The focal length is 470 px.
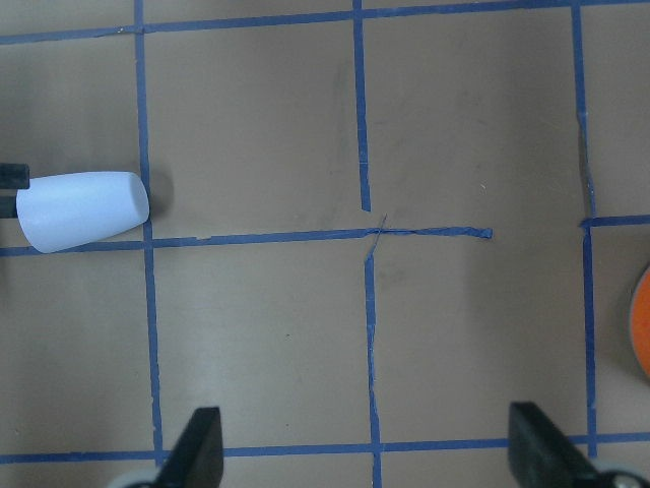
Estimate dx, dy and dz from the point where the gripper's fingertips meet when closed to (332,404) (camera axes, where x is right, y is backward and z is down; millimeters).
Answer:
(-5, -359, 117)

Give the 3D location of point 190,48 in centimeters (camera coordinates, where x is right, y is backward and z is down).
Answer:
(-14.9, -51.7, -21.6)

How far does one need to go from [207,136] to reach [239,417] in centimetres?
31.2

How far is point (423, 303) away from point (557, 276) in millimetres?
147

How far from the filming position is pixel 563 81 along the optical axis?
0.505m

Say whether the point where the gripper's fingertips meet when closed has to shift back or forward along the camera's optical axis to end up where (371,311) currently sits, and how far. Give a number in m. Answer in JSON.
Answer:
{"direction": "forward", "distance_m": 0.356}

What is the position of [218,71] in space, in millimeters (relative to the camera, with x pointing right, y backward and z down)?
(-118, -516, -190)

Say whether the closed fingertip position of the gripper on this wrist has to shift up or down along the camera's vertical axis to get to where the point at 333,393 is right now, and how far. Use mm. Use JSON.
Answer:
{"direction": "down", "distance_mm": 106}

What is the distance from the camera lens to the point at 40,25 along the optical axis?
52.1cm

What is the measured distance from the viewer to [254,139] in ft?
1.695

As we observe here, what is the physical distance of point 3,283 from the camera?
52.9 cm

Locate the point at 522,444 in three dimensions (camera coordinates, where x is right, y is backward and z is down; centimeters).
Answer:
(5.6, -13.5, 5.7)

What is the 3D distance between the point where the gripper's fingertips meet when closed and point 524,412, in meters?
0.052

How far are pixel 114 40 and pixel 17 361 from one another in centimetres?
37.6

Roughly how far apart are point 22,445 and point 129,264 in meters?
0.241

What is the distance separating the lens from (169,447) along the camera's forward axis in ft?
1.727

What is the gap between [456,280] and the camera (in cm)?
51.3

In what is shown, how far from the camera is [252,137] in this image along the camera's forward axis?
517mm

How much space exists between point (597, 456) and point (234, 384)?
40.6 cm

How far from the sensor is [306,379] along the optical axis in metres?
0.520

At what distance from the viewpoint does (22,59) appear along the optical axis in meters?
0.523

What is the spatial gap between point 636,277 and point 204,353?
477 mm
